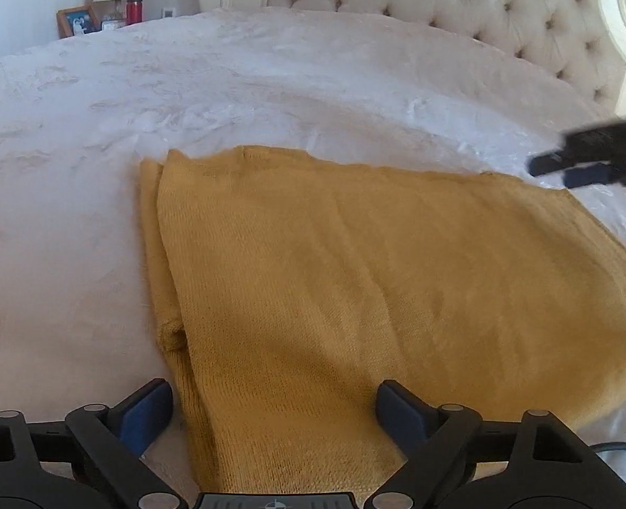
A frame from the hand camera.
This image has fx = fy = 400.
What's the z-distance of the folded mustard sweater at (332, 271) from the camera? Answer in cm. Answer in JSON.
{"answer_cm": 21.2}
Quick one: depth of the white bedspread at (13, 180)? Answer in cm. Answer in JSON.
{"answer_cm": 24.3}
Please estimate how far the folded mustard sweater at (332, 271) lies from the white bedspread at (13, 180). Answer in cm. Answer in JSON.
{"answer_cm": 25.6}
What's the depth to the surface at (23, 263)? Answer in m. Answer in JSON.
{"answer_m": 0.178}
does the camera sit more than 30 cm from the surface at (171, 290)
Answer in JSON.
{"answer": false}
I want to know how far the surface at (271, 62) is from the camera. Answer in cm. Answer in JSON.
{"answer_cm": 65.4}
